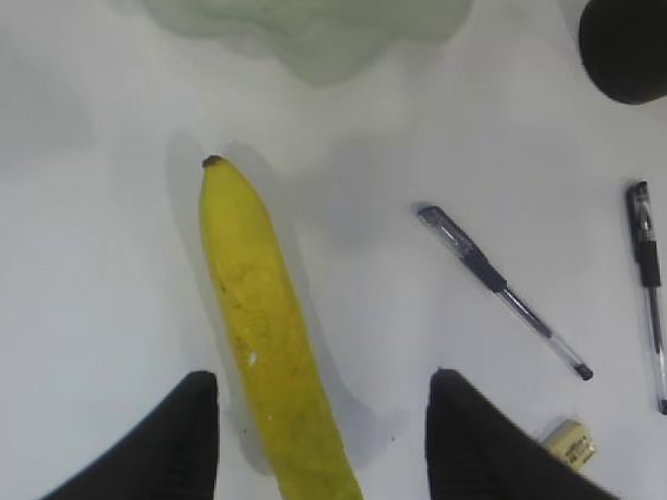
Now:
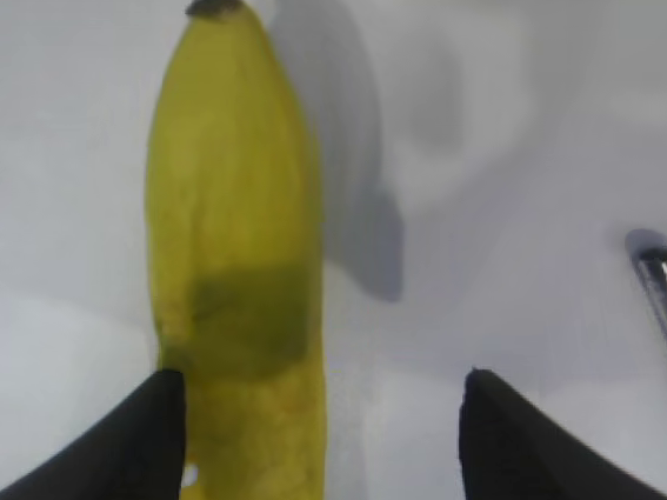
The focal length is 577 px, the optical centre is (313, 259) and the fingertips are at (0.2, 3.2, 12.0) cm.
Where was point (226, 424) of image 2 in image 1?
[262, 325]
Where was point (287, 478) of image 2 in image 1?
[295, 344]
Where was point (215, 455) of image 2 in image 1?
[262, 343]
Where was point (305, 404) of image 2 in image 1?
[293, 308]
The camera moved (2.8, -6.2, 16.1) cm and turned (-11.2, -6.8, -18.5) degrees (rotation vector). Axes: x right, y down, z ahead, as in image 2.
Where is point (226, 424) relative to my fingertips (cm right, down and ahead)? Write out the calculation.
Same point in image 1: (262, 325)
Lens distortion: small
With the camera's turn undone = (262, 325) rotated by (11.2, 6.8, 18.5) degrees = (330, 205)
Parallax in y = 205 - 424 = -219 px
Pixels from centre = 205 - 259 = -54 px
Depth = (focal length · move down - pixels from centre · move ahead) / parallax = (577 · (-6.2) - (-54) · 16.1) / (-219) = (-3577.4 - (-869.4)) / (-219) = -2708 / (-219) = 12.4 cm
Right of the camera = (x - centre x) · depth / focal length = (226 - 313) · 12.4 / 577 = -1.9 cm
Down from the camera = (y - centre y) · depth / focal length = (424 - 259) · 12.4 / 577 = 3.5 cm
From the fingertips = (right, down, depth) - fingertips = (-1.9, 3.5, 12.4) - (0.2, 3.2, 12.0) = (-2.1, 0.3, 0.4) cm
Would the fingertips close on that exact spot? maybe
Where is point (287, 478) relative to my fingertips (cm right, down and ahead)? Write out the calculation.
Same point in image 1: (295, 344)
Lens distortion: small
With the camera's turn undone = (295, 344) rotated by (11.2, 6.8, 18.5) degrees = (355, 233)
Parallax in y = 233 - 478 = -245 px
Pixels from centre = 233 - 259 = -26 px
Depth = (focal length · move down - pixels from centre · move ahead) / parallax = (577 · (-6.2) - (-26) · 16.1) / (-245) = (-3577.4 - (-418.6)) / (-245) = -3158.8 / (-245) = 12.9 cm
Right of the camera = (x - centre x) · depth / focal length = (287 - 313) · 12.9 / 577 = -0.6 cm
Down from the camera = (y - centre y) · depth / focal length = (478 - 259) · 12.9 / 577 = 4.9 cm
From the fingertips = (right, down, depth) - fingertips = (-0.6, 4.9, 12.9) - (0.2, 3.2, 12.0) = (-0.8, 1.7, 0.9) cm
Would the fingertips close on that exact spot? no
